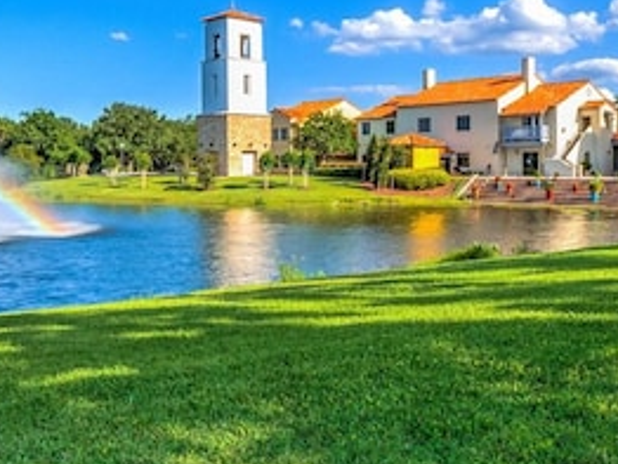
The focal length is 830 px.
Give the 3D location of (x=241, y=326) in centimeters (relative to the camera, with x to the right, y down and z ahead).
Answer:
(-58, 83, 752)

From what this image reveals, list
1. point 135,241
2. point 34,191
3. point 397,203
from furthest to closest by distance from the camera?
1. point 34,191
2. point 397,203
3. point 135,241

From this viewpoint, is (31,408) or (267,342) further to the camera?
(267,342)

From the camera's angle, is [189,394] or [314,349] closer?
[189,394]

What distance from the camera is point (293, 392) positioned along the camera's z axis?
184 inches

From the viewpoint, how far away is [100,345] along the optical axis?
6975 millimetres

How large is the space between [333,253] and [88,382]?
1986 cm

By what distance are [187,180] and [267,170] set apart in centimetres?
782

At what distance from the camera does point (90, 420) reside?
14.7 feet

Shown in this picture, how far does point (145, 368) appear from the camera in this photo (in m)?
5.73

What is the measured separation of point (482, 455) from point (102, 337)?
4.69 m

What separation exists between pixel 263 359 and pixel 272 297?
4318mm

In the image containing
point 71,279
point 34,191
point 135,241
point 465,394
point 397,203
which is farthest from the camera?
point 34,191

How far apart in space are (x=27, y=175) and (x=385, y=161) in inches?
1269

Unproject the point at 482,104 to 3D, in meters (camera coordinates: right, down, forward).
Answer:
(12.14, -8.89, 56.76)

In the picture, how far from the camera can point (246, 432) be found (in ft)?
13.2

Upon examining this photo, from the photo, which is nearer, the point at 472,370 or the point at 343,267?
the point at 472,370

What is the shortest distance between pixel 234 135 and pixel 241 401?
64.4 meters

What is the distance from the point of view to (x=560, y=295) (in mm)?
7423

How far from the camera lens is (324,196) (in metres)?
50.7

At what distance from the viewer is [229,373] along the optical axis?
5.32m

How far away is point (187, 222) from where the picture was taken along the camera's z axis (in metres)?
37.3

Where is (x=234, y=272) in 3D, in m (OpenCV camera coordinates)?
(-1.77, 0.95, 20.71)
